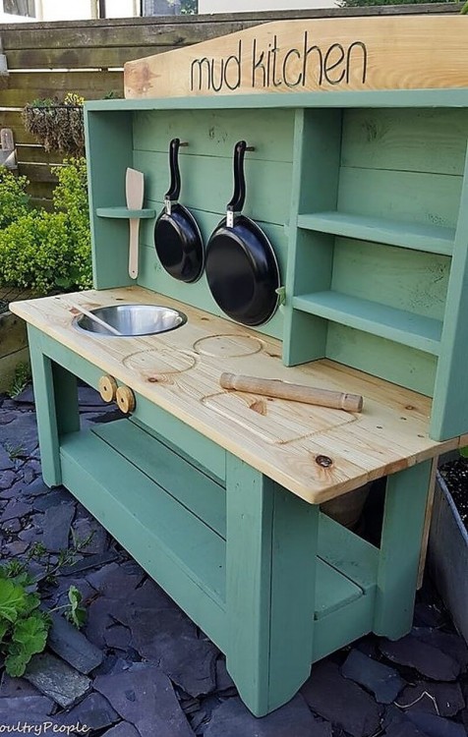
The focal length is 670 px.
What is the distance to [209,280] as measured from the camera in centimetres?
195

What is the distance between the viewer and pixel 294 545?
4.52 ft

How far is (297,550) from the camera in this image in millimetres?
1389

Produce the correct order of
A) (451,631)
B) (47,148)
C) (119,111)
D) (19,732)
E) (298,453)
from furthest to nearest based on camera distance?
(47,148), (119,111), (451,631), (19,732), (298,453)

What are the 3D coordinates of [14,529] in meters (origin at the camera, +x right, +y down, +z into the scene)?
(-0.73, 0.54, 2.25)

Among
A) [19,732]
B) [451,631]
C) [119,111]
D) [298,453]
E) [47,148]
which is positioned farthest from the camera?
[47,148]

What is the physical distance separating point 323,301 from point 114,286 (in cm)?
110

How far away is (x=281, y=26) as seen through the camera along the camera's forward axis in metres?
1.51

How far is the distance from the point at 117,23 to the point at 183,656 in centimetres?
335

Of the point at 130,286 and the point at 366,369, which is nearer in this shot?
the point at 366,369

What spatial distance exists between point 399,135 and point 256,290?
0.54 metres

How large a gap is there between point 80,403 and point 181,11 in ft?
19.1

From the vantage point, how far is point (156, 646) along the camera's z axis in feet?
5.68

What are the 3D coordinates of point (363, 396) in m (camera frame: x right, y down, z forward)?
(0.29, 0.06, 1.49)

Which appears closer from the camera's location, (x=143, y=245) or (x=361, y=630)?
(x=361, y=630)

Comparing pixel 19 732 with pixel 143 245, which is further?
pixel 143 245

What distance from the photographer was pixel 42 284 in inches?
138

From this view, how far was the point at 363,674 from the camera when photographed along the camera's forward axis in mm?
1639

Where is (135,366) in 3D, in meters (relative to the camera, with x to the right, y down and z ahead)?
(-0.24, -0.01, 1.66)

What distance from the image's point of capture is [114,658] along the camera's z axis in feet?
5.58

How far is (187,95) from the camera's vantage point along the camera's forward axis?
184 cm

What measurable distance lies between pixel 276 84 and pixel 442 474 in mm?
1267

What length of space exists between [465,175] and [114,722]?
4.43ft
